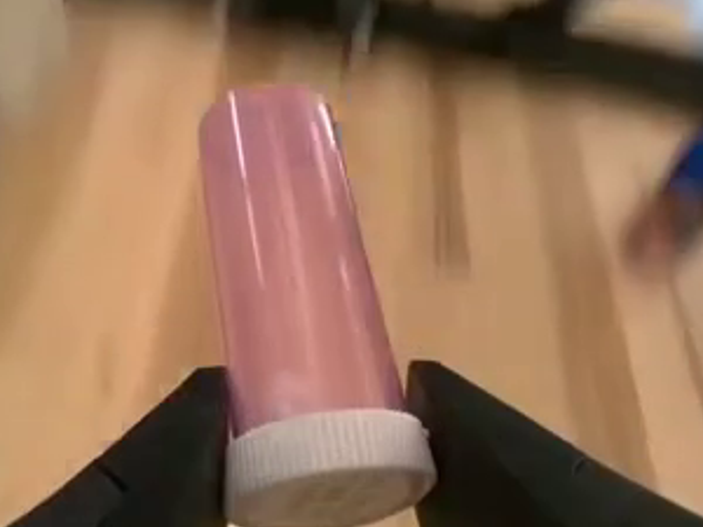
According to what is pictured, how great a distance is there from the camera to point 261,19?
57.1 cm

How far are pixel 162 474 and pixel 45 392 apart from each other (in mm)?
296

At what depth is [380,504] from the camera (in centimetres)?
9.4

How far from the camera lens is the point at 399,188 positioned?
0.49 metres

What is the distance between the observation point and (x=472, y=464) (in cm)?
8.2

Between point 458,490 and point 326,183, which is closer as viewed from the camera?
point 458,490

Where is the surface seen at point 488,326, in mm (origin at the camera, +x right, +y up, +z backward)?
(74, -35, -435)

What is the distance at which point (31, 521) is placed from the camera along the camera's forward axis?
6.0cm

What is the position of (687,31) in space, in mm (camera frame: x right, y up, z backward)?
(281, 197, -690)

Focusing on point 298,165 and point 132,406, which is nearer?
point 298,165

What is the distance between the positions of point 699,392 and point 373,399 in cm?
40.2

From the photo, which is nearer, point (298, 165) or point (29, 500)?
point (298, 165)

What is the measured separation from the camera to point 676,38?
2.204ft

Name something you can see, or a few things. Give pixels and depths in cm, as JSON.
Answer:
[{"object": "pink bottle", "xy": [301, 329], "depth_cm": 9.4}]

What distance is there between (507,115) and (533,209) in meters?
0.09

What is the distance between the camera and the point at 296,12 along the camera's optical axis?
57.4 centimetres

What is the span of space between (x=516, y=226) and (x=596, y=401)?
0.12 m

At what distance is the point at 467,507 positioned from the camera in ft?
0.27
